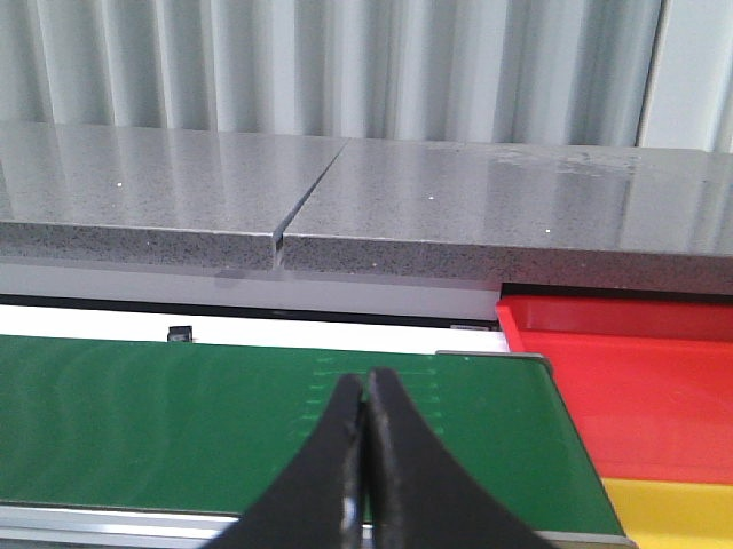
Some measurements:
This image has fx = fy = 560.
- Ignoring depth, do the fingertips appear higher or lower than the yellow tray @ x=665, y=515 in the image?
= higher
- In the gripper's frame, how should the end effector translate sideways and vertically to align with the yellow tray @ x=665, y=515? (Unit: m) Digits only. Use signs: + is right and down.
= 0.173, 0.186
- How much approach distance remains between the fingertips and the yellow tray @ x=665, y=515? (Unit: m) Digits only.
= 0.163
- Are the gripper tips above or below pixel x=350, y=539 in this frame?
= above
